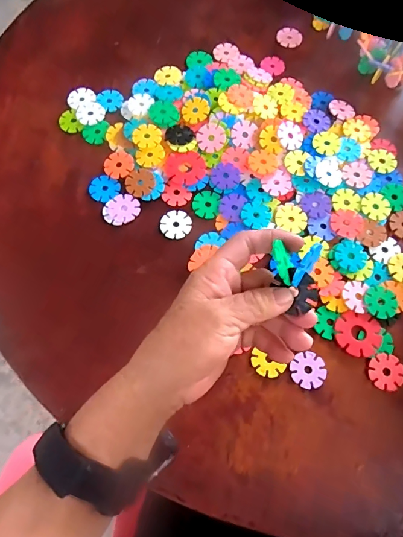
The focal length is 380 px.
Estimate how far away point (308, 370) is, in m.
0.334
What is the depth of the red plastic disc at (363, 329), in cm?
34.7
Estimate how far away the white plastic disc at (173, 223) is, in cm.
38.5
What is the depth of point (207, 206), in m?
0.396
